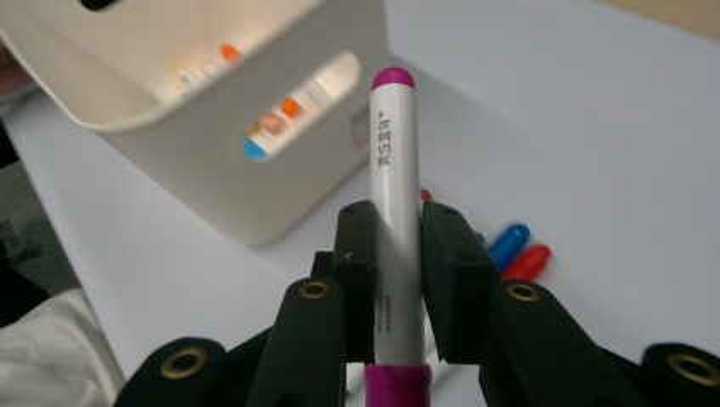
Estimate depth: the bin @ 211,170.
0.183 m

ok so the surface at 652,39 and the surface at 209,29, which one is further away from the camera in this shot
the surface at 209,29

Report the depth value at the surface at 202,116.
0.157 m

